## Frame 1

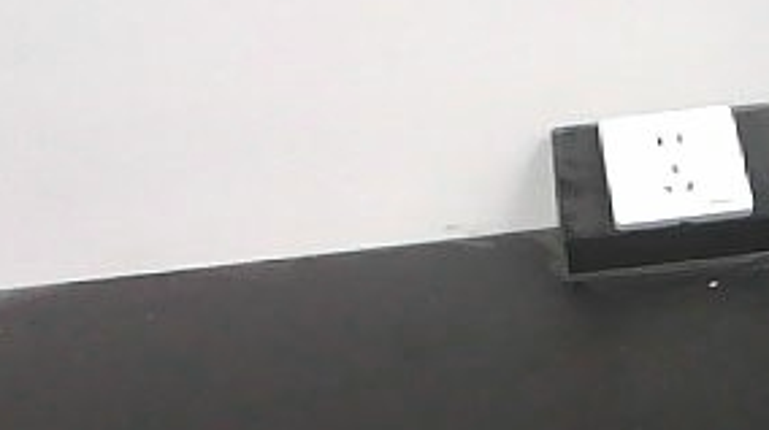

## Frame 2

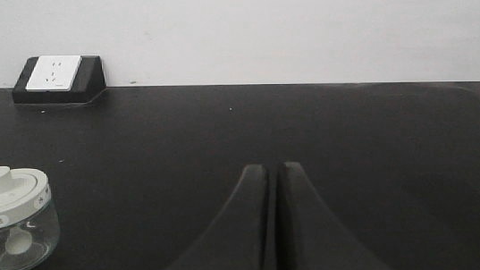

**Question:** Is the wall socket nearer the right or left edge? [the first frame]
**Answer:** Right

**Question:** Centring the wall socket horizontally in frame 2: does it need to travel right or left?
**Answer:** Right

